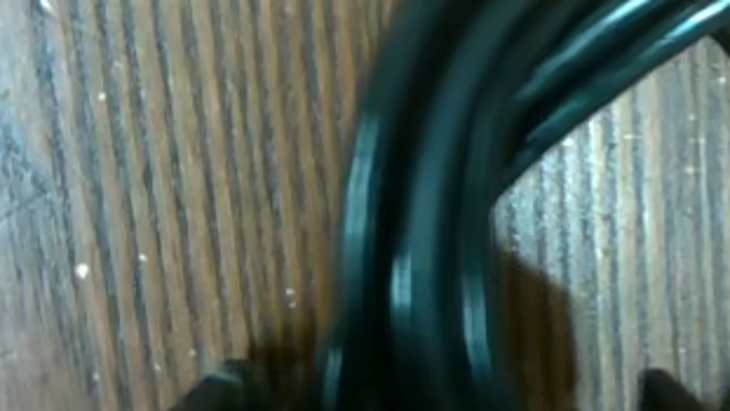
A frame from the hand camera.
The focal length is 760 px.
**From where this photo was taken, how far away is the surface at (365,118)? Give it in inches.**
3.4 in.

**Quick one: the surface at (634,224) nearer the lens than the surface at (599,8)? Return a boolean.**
False

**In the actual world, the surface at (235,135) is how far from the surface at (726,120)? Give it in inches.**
2.7 in.

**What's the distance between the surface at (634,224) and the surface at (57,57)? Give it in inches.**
3.1 in.

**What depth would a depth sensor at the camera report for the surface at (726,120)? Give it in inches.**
4.2 in.

